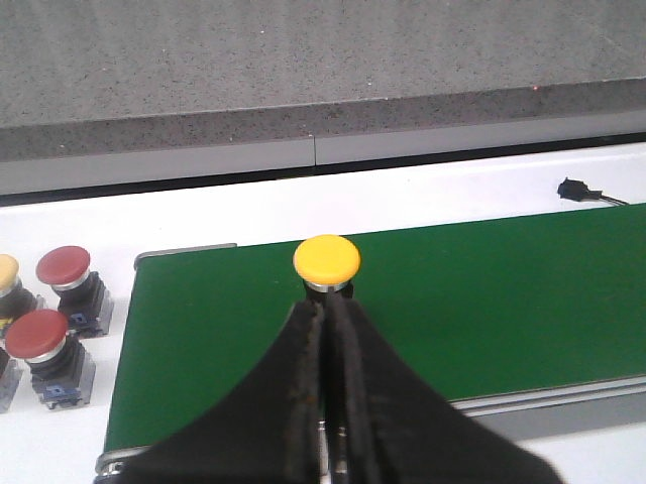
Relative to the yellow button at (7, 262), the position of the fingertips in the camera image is lower.
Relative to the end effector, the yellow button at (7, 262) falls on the left.
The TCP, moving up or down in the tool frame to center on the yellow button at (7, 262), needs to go 9 centimeters down.
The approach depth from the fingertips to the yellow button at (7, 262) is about 25 centimeters.
